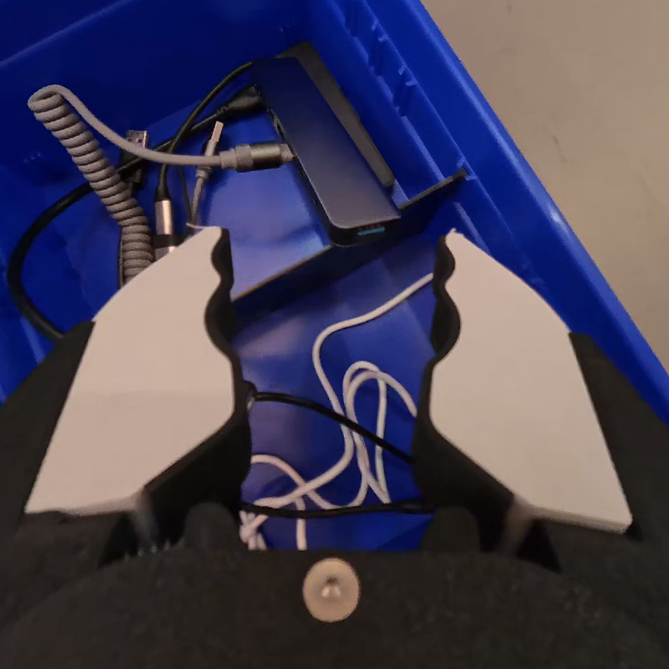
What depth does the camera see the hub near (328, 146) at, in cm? 18.4cm
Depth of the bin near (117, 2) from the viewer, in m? 0.184m
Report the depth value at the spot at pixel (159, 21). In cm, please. 20.0cm
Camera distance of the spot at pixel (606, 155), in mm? 247mm
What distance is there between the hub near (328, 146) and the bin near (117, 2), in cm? 11.3cm
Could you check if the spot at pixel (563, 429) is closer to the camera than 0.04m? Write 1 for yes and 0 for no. 0
